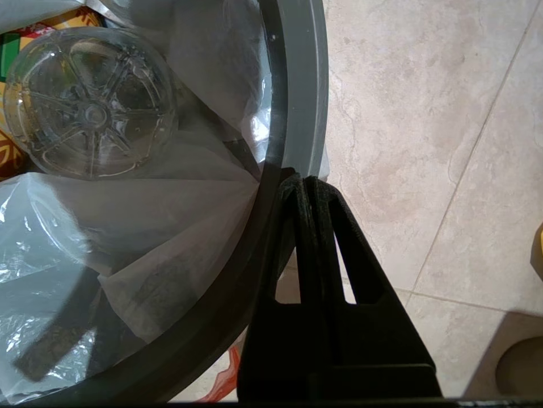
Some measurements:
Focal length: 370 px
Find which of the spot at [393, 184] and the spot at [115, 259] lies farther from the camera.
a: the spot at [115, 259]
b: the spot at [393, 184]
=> b
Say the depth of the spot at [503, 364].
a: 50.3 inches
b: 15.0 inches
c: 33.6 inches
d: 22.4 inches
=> d
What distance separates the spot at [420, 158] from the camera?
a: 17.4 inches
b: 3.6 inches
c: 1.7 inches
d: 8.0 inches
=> a
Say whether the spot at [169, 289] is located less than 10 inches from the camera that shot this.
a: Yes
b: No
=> a
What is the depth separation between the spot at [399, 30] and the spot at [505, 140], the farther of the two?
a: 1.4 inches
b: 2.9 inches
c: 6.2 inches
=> b
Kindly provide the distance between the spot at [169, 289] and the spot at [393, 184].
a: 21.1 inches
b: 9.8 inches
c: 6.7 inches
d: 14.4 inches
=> d
